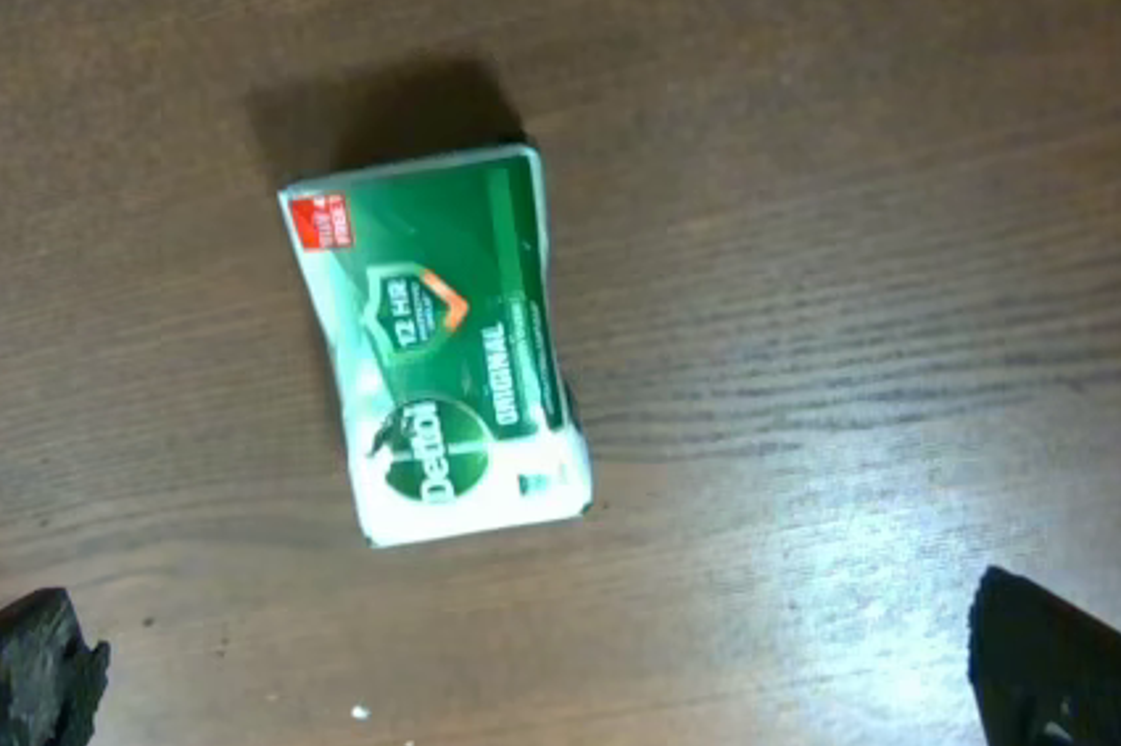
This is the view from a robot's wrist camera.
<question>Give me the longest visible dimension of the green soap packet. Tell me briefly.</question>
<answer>It comes to about 3.4 inches.</answer>
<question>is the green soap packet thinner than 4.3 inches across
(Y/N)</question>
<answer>Y</answer>
